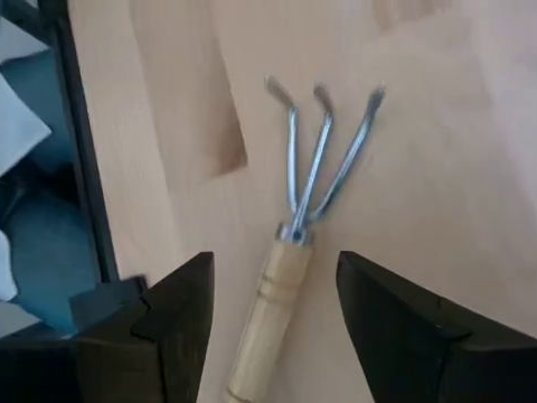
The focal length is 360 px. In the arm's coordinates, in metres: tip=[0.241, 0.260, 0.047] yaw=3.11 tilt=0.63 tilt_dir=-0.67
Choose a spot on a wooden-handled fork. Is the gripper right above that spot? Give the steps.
Wooden-handled fork: at (283, 269)
Spot straight below the gripper: (323, 247)
Offset right in the image: about -0.013 m
Offset up in the image: about -0.008 m
Image right, in the arm's axes = (cos(yaw), sin(yaw)) = (cos(3.11), sin(3.11)) = (-1.000, 0.032)
Image up, in the arm's axes = (-sin(yaw), cos(yaw)) = (-0.032, -1.000)
Move = offset right * image right + offset up * image up = -0.013 * (-1.000, 0.032) + (-0.008) * (-0.032, -1.000) = (0.013, 0.008) m
Goal = tip + move = (0.241, 0.260) + (0.013, 0.008) = (0.254, 0.268) m
Distance to move = sqrt(0.013^2 + 0.008^2) = 0.015 m
Lined up (within 0.02 m)? 0.015 < 0.02, so yes
